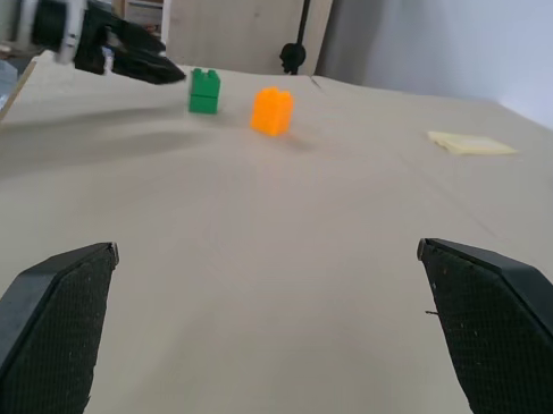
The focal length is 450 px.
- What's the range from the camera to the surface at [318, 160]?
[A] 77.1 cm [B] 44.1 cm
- B
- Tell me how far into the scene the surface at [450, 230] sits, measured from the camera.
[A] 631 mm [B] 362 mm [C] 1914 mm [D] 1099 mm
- B
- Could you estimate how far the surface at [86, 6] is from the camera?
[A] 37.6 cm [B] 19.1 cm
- A
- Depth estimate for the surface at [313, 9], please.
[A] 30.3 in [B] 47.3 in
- B
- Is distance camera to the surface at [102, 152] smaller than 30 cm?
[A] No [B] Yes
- A
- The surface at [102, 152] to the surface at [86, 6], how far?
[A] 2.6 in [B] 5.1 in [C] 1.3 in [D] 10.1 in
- B
